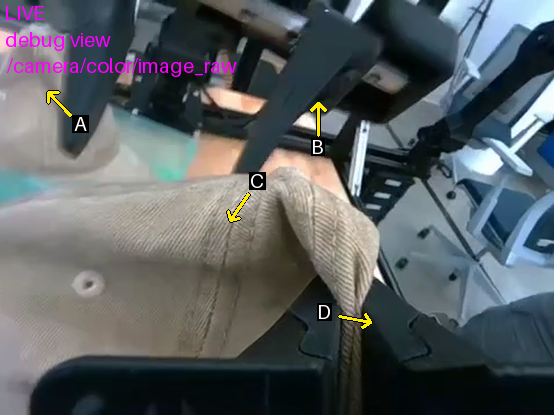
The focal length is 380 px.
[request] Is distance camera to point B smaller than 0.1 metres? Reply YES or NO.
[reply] NO
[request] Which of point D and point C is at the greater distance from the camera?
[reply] point C
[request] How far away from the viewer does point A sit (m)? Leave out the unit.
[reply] 0.420
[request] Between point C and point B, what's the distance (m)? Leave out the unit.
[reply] 0.099
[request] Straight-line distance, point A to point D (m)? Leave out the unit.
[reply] 0.463
